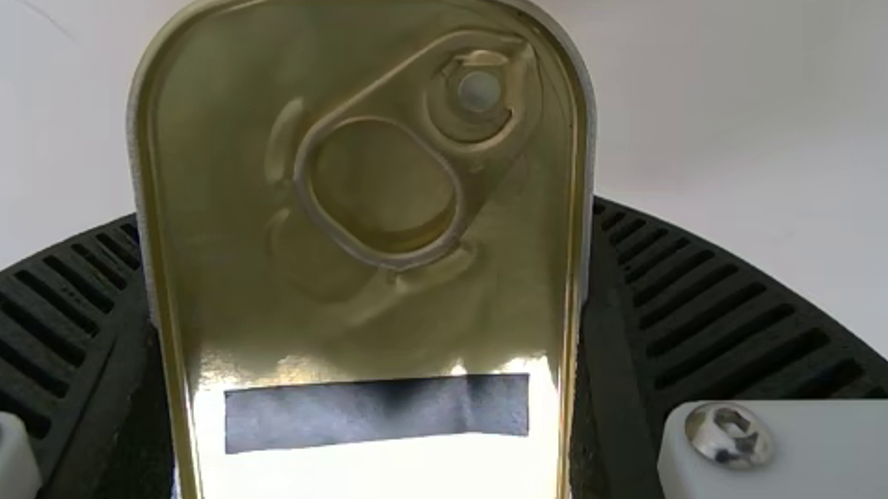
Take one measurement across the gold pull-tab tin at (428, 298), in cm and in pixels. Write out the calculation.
Actual size ~ 5.3 cm
Endpoints: (149, 298), (585, 298)
Apparent size = 585 - 149 = 436 px
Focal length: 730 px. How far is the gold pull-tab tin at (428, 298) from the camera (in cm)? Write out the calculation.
Distance from the camera = focal length * actual size / apparent size = 730 * 5.3 / 436 = 8.9 cm
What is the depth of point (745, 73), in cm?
19.4
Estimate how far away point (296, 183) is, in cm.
8.6
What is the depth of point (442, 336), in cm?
9.1
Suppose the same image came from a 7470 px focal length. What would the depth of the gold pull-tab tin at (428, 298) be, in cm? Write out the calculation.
Distance from the camera = focal length * actual size / apparent size = 7470 * 5.3 / 436 = 90.8 cm
